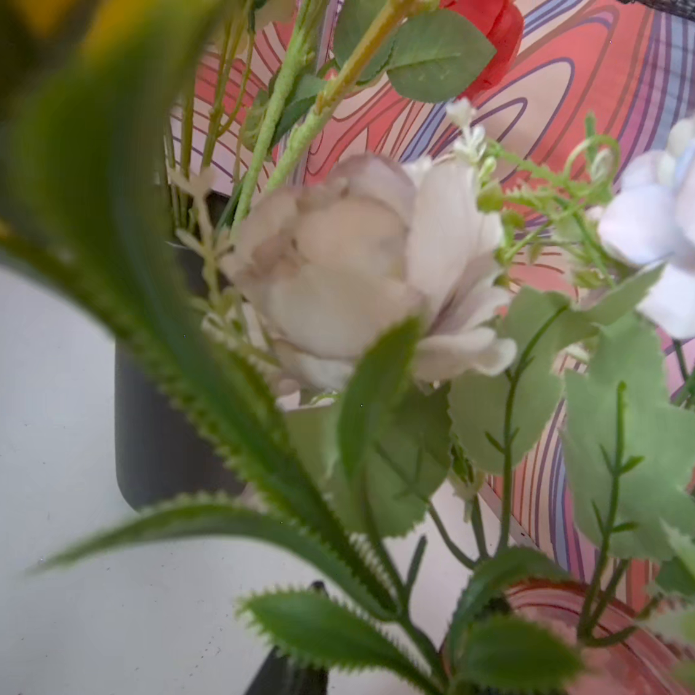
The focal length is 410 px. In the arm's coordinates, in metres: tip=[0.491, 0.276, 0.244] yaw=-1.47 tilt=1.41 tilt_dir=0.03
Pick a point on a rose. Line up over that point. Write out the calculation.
Rose: at (507, 29)
Going straight down, the gripper lands at: (401, 603)
Gap right in the image: about 0.021 m
Gap up in the image: about 0.264 m
Image right, in the arm's axes = (cos(yaw), sin(yaw)) = (cos(-1.47), sin(-1.47)) = (0.101, -0.995)
Image up, in the arm's axes = (-sin(yaw), cos(yaw)) = (0.995, 0.101)
Move = gap right * image right + gap up * image up = 0.021 * (0.101, -0.995) + 0.264 * (0.995, 0.101) = (0.265, 0.006) m
Goal = tip + move = (0.491, 0.276) + (0.265, 0.006) = (0.756, 0.282) m
Length of the move = sqrt(0.265^2 + 0.006^2) = 0.265 m
Already lined up (within 0.02 m)? 0.265 >= 0.02, so no
